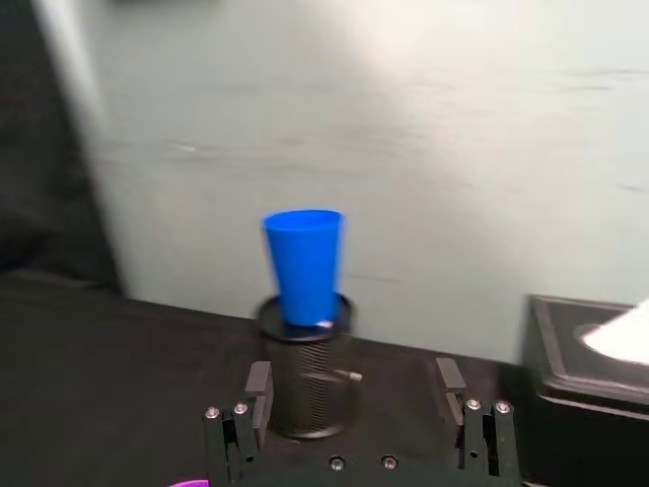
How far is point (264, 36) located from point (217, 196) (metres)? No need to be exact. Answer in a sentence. A straight line from point (264, 36) to point (217, 196) would be 0.31 metres long.
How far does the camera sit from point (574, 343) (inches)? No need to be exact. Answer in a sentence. Point (574, 343) has a depth from the camera of 11 inches.
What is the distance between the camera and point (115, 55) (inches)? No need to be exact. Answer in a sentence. The camera is separated from point (115, 55) by 31 inches.
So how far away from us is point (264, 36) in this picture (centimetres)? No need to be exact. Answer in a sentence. Point (264, 36) sits 66 centimetres from the camera.
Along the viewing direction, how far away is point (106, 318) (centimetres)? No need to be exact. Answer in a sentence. The range from the camera to point (106, 318) is 53 centimetres.
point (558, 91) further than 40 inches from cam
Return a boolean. False
